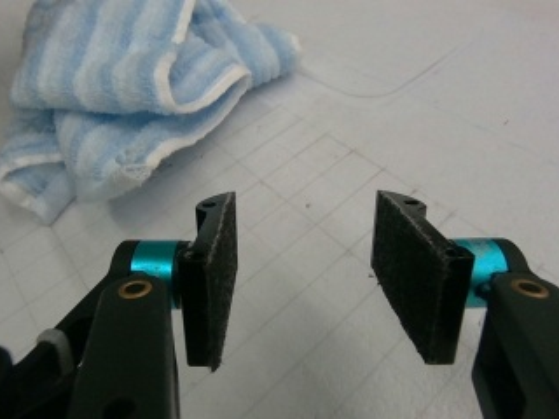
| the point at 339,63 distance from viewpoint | 25.5 centimeters. |
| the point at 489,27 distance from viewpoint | 26.9 centimeters. |
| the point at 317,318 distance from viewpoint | 14.8 centimeters. |
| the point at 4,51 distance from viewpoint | 31.3 centimeters. |
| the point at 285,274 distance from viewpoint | 16.1 centimeters. |
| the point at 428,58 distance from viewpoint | 25.0 centimeters. |
